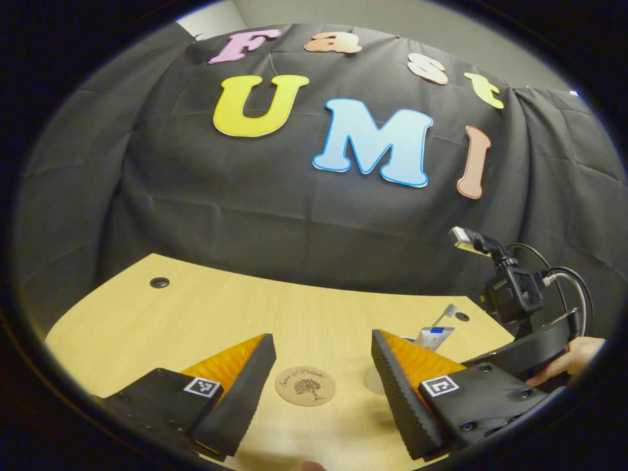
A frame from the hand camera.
The camera sees pixel (239, 304) at a depth of fifty-one centimetres.
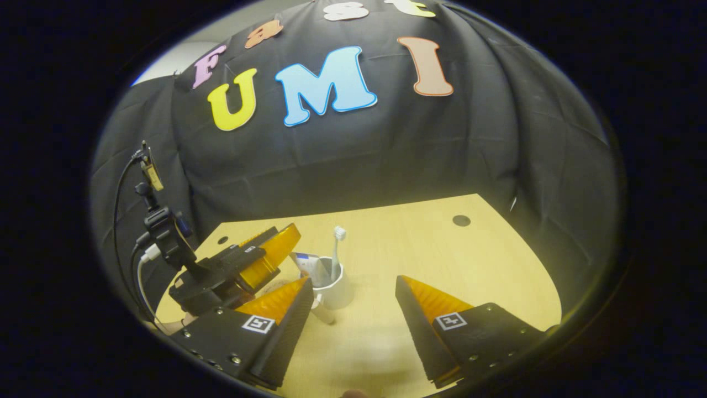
The camera sees pixel (404, 260) at a depth of thirty-seven centimetres.
